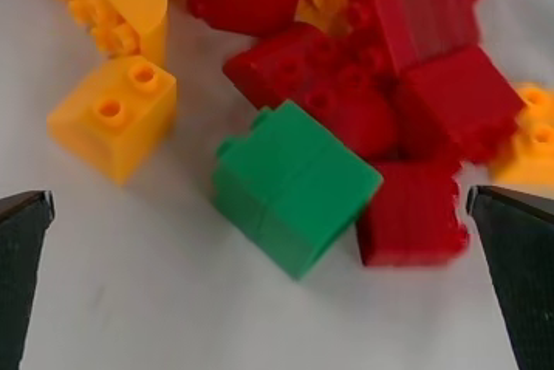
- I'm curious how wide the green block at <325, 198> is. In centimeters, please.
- About 1.9 centimeters.
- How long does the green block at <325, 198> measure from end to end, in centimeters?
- About 4.1 centimeters.
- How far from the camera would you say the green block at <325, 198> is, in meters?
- About 0.172 meters.
